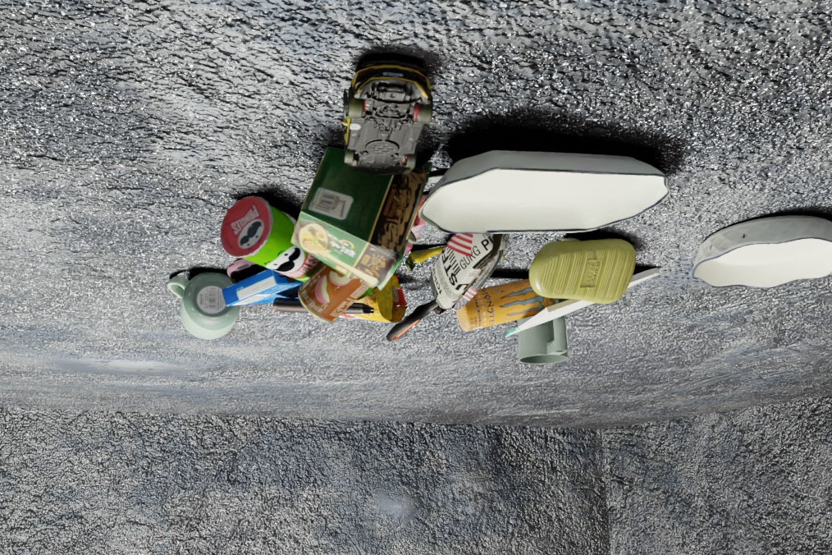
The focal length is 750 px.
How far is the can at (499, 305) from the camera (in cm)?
113.7
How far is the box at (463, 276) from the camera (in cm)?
95.0
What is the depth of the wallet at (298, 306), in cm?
103.7
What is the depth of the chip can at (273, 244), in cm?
92.7
